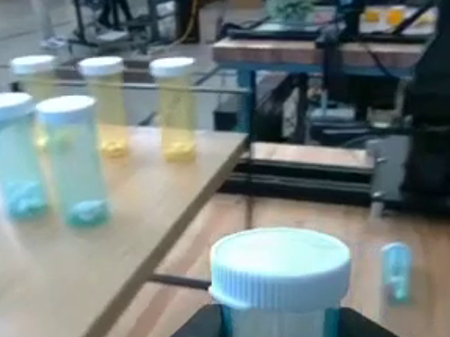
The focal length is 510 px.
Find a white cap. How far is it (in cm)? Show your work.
Pixel: (279, 265)
Edge pixels: (212, 269), (348, 269)
Span in pixels = 348 - 212 = 136 px
True span ≈ 2.7 cm
Distance = focal length · true span / span in pixels = 510 · 2.7 / 136 = 10.1 cm
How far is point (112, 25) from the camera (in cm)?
562.7
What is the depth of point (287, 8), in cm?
168.8
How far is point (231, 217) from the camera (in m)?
0.575
